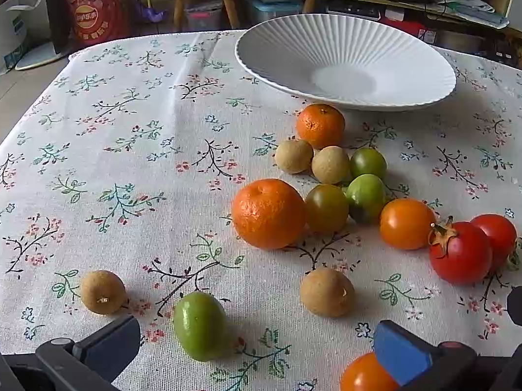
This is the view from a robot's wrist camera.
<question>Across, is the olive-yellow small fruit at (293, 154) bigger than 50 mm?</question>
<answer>no</answer>
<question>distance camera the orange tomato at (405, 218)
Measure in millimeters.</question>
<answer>roughly 204 mm</answer>
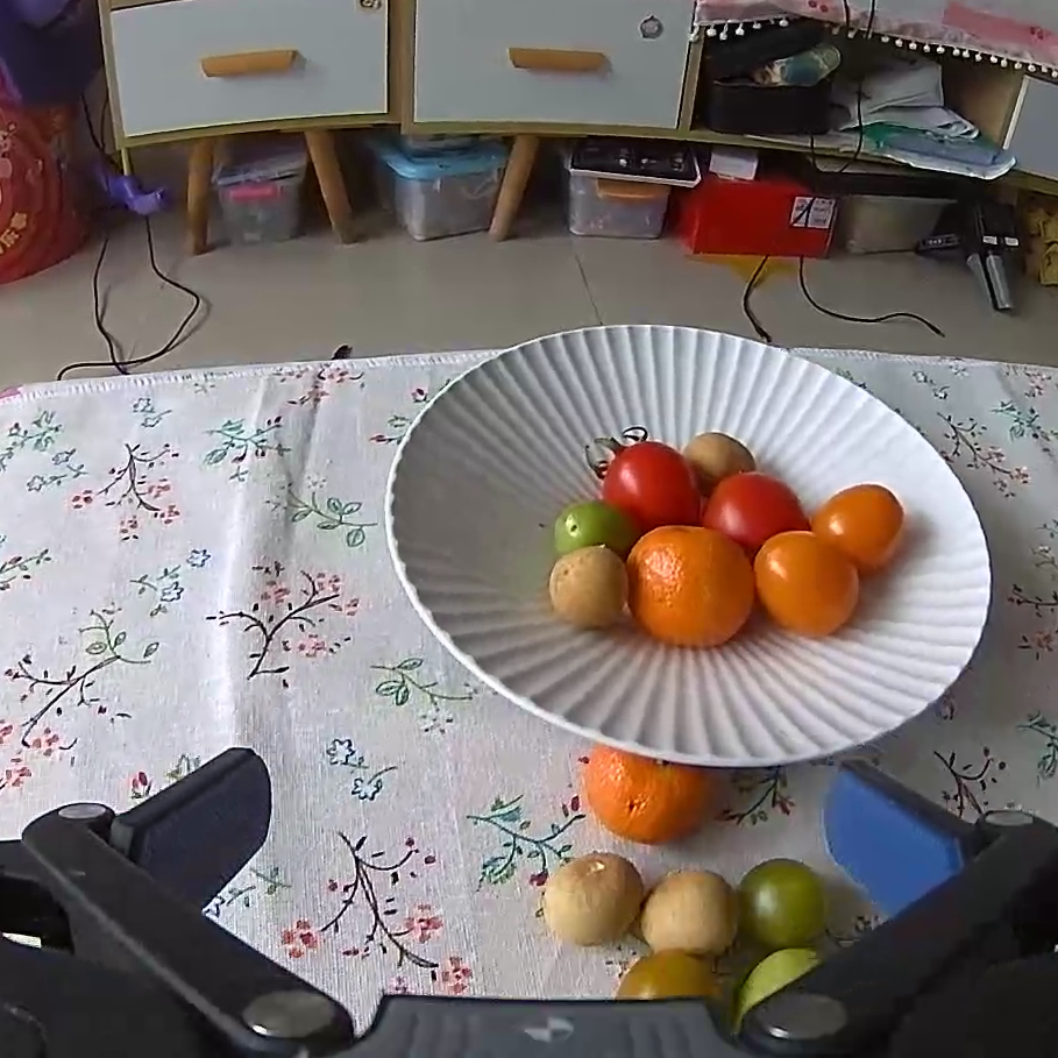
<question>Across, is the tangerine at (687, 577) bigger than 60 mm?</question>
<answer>no</answer>
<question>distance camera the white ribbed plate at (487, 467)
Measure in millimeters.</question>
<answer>roughly 315 mm</answer>
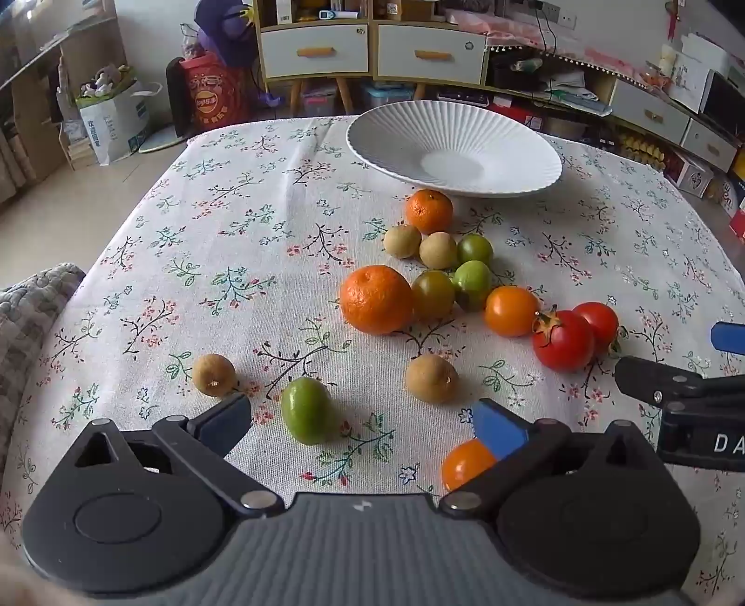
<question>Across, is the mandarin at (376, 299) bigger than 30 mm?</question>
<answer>yes</answer>
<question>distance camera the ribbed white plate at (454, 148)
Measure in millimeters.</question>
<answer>roughly 340 mm</answer>
